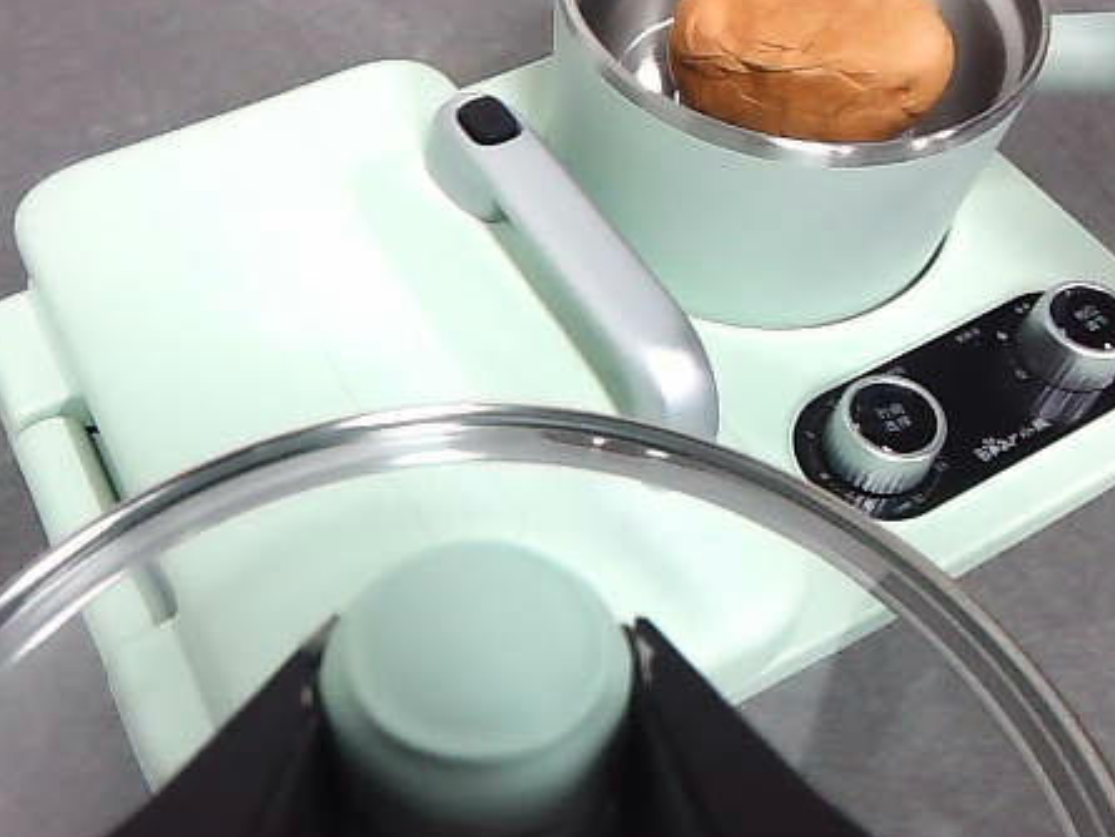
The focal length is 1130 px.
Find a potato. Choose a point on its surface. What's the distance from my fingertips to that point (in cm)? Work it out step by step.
Where the fingertips would meet: pixel (489, 665), depth ≈ 12.3 cm
Potato: pixel (813, 48), depth ≈ 36.8 cm
Ahead = object depth - fingertip depth = 36.8 - 12.3 = 24.5 cm
Right of the fingertips ≈ 10.6 cm
Down from the fingertips ≈ -14.0 cm
Straight-line distance = sqrt(ahead^2 + right^2 + down^2) = sqrt(24.5^2 + 10.6^2 + (-14.0)^2) = 30.1 cm
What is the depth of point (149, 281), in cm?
36.6
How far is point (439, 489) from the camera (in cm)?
18.9
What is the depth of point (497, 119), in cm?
35.6
